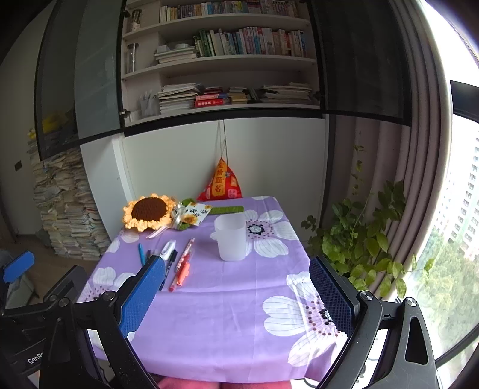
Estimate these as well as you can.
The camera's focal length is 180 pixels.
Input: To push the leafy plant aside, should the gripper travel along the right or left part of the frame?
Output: Right
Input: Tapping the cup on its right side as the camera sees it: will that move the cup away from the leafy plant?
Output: Yes
